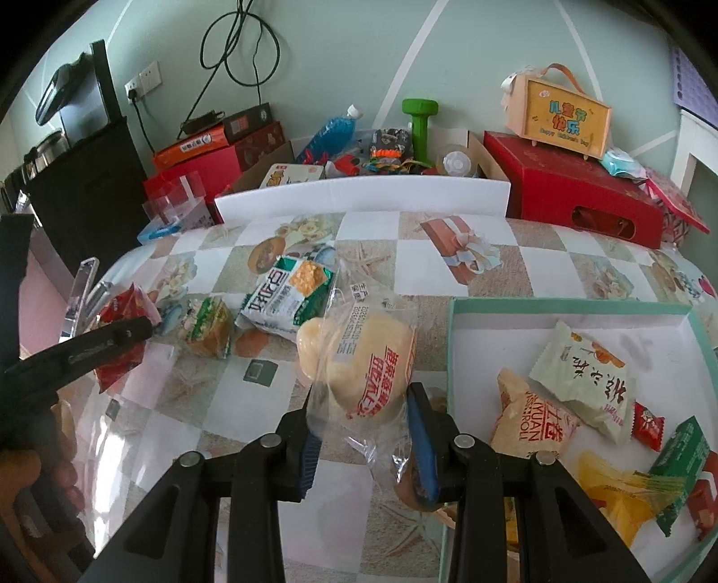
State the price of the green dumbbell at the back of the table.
The photo doesn't show what the green dumbbell cost, so I can't tell.

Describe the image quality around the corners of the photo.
The corners are darkened, with a curved black edge most visible at the top left and top right.

I need the actual distance from the tray at (570, 307) to the spot at pixel (327, 452), not the on-screen one. Reply in plain English.
Estimated: 19.5 centimeters.

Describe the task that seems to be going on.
Packaged snacks seem to be getting picked up from the table and sorted, probably into the box on the right.

